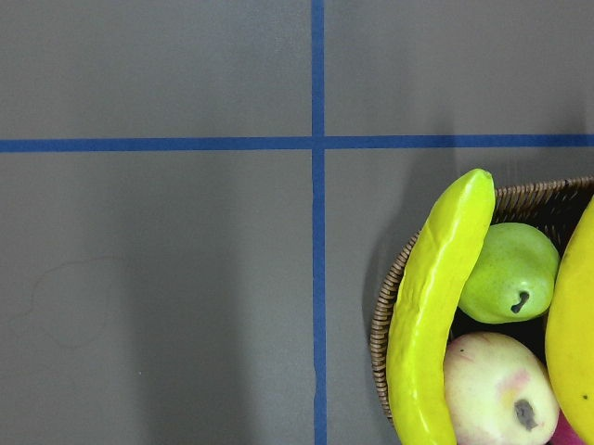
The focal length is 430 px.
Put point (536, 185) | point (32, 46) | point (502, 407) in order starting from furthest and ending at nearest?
point (32, 46), point (536, 185), point (502, 407)

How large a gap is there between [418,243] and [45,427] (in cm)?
33.1

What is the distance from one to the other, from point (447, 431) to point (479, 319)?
7.4 centimetres

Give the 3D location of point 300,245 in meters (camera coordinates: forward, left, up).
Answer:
(0.346, -0.002, -0.020)

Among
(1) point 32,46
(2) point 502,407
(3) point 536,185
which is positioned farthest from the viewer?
(1) point 32,46

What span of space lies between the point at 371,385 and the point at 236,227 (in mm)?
170

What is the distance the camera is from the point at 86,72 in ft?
1.116

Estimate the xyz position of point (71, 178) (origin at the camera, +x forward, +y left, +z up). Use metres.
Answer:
(0.343, 0.180, 0.034)

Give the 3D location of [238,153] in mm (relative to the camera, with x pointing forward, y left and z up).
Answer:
(343, 47, 54)

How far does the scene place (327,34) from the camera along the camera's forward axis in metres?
0.341

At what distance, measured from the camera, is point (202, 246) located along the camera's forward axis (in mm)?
345

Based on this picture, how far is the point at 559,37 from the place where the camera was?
343 mm

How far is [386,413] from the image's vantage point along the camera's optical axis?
1.029 ft

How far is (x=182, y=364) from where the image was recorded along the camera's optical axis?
34.8cm

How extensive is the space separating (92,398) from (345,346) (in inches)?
8.30

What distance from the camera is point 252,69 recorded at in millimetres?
341

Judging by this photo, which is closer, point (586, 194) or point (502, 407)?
point (502, 407)

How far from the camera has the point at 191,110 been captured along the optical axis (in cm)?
34.2

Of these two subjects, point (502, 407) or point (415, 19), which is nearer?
point (502, 407)

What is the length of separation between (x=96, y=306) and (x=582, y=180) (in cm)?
38.0

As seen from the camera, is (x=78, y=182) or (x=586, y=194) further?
(x=78, y=182)

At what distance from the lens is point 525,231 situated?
28.3 centimetres

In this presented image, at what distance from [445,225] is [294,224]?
124 millimetres
